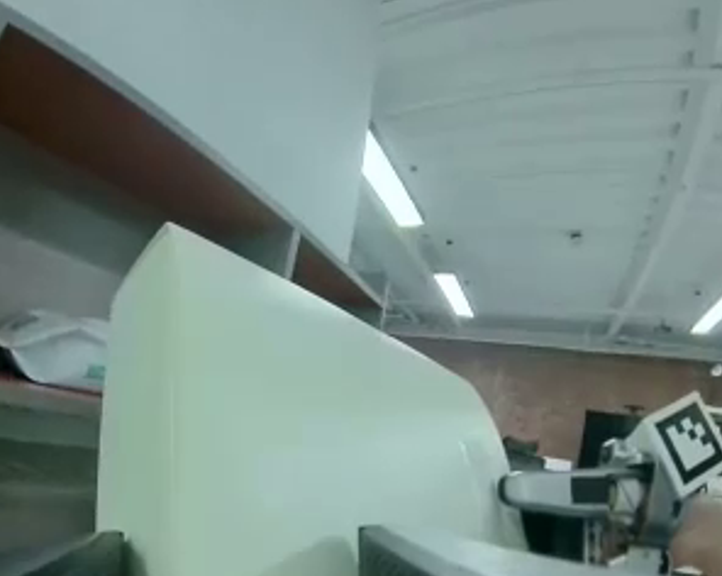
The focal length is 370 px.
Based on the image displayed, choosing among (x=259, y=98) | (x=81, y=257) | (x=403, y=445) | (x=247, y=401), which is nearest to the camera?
(x=247, y=401)

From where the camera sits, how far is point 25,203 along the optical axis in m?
0.23

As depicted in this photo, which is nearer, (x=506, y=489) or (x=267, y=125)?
(x=506, y=489)

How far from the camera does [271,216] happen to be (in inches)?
14.28

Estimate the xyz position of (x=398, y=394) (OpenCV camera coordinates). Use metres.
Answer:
(0.015, 0.039, 0.137)

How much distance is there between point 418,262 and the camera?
4.00 meters

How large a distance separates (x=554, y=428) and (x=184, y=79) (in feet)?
18.30

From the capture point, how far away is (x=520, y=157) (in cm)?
256.6

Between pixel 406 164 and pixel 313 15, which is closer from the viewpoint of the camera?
pixel 313 15

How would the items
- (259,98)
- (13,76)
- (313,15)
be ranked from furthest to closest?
1. (313,15)
2. (259,98)
3. (13,76)

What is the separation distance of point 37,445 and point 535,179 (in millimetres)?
3099

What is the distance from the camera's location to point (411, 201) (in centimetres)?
246.5

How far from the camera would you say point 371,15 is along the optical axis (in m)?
1.02

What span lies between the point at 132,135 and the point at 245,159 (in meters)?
0.27

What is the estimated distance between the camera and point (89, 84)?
193 millimetres

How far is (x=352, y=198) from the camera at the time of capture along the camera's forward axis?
0.81 m

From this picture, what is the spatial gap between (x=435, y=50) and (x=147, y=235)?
80.58 inches

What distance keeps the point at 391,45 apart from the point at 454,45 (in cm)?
32.2

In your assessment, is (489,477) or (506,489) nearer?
(489,477)

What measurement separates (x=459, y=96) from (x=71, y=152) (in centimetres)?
231.2

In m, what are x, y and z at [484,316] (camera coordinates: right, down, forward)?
(1.803, 0.379, 5.561)

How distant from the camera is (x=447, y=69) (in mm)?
1999

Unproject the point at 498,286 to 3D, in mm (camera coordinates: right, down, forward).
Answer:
(1639, -36, 4544)
